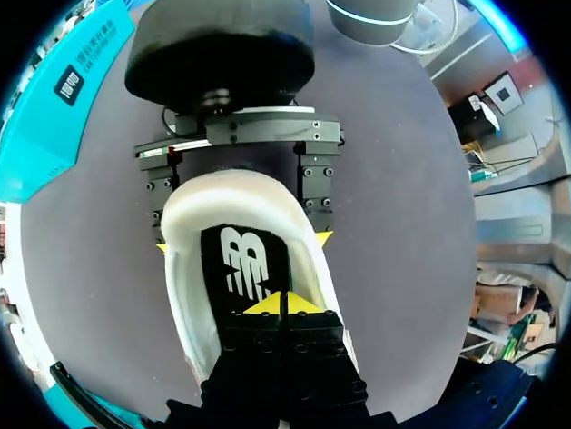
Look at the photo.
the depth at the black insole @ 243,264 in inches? about 4.9 in
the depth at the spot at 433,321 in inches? about 7.6 in
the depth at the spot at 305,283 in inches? about 3.8 in
